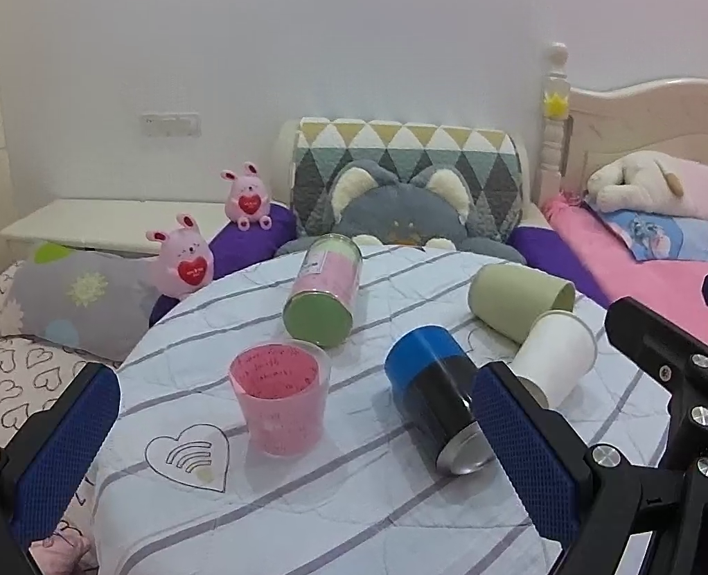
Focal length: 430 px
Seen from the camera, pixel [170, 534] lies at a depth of 22.7 cm.
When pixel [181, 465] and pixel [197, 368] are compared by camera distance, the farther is pixel [197, 368].
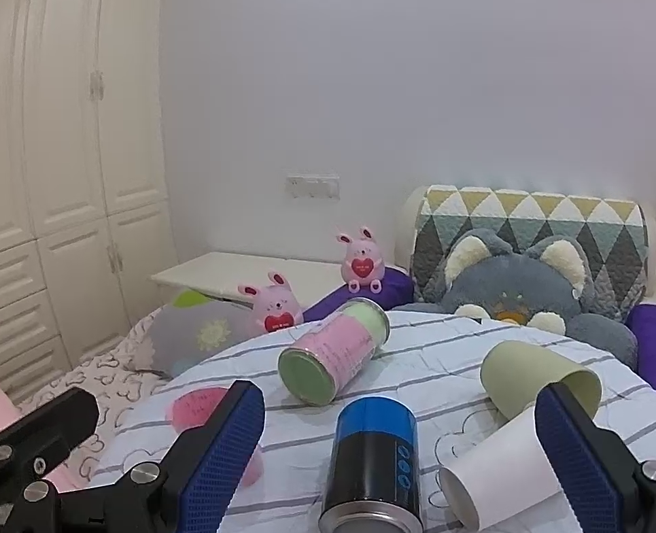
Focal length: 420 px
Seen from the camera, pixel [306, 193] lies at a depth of 165.4 cm.
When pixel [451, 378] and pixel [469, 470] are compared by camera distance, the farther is pixel [451, 378].
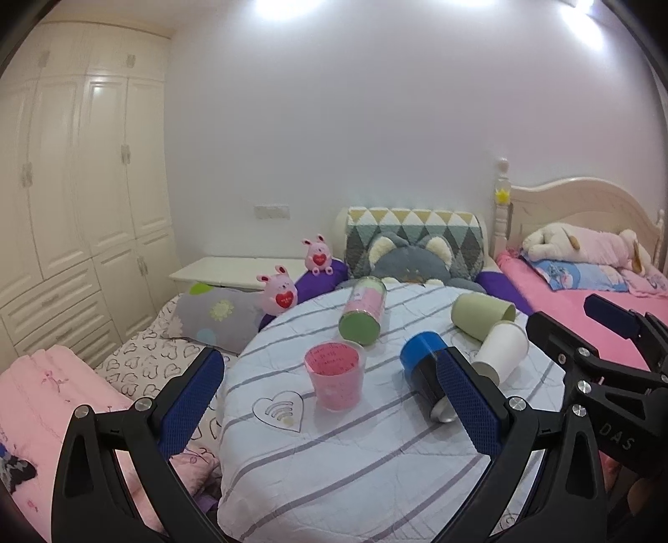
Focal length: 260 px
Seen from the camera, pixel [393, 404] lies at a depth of 28.5 cm.
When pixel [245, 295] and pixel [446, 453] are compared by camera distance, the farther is pixel [245, 295].
